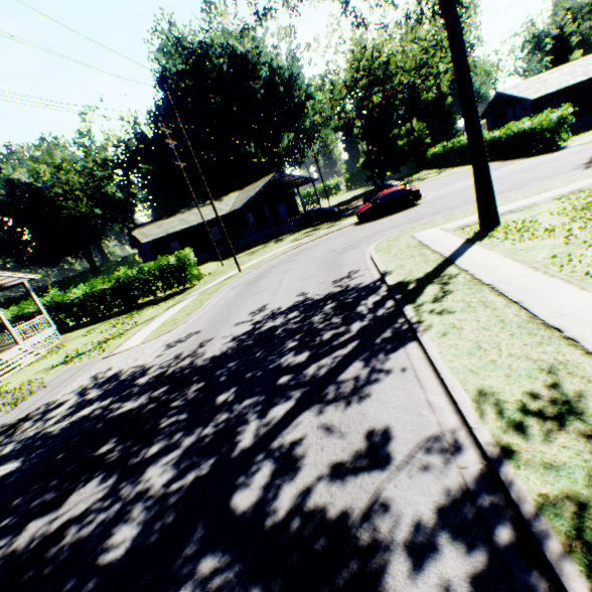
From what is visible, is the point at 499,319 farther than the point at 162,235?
No

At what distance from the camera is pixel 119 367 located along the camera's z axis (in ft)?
39.6

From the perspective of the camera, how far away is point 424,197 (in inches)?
1023

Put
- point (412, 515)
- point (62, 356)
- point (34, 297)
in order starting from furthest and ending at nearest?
point (34, 297), point (62, 356), point (412, 515)

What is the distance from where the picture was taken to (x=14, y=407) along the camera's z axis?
470 inches

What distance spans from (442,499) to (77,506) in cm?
606

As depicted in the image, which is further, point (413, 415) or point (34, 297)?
point (34, 297)

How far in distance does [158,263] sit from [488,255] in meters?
21.4

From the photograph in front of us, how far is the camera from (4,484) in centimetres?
710

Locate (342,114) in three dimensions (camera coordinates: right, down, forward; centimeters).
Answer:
(599, -2315, 4176)

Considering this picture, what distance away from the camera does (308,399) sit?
6299 millimetres

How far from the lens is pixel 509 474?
11.6 feet

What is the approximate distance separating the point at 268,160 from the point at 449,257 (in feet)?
163

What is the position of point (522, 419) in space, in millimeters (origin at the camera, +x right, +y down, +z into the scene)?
(2944, 1611, 4144)

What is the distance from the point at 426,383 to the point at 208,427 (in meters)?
4.34

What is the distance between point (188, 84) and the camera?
1652 inches

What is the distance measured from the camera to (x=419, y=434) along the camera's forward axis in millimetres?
4618

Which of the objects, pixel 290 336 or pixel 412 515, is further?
pixel 290 336

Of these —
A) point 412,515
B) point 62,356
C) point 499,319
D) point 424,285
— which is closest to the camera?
point 412,515

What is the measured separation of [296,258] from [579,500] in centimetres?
1854

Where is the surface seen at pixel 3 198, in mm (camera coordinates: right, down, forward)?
(-49262, -16284, 54898)

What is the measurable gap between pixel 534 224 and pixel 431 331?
7.85 meters

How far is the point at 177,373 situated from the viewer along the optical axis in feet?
32.0
